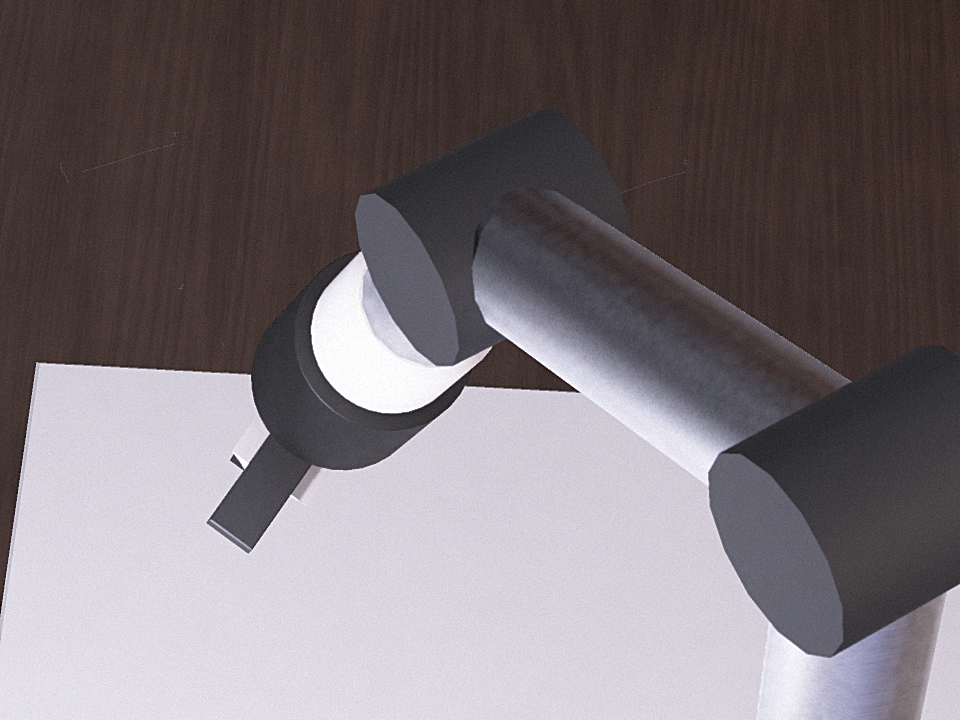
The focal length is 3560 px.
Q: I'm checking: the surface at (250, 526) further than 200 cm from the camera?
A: no
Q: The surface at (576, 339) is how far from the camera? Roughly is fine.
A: 95 cm
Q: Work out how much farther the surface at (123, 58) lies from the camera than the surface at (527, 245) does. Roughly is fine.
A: 179 cm
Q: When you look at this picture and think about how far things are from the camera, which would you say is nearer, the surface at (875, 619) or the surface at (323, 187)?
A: the surface at (875, 619)
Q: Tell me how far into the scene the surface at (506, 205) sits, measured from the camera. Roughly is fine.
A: 100 cm
